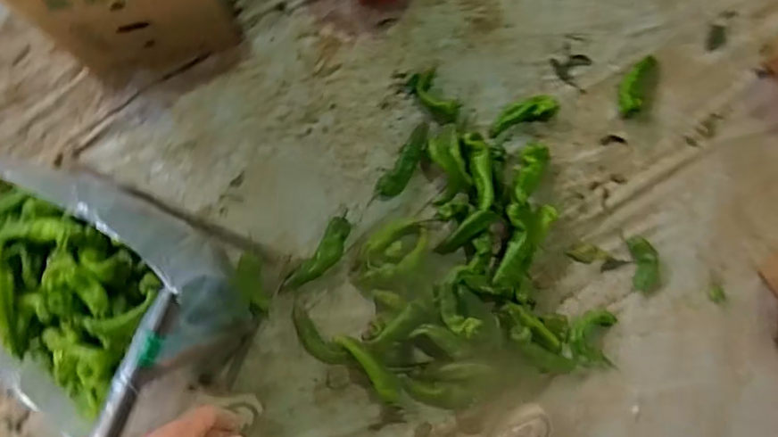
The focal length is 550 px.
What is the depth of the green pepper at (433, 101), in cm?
124.4
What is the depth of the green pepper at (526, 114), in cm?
124.3
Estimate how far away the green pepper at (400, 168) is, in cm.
121.9
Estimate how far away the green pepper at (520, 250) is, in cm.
119.0
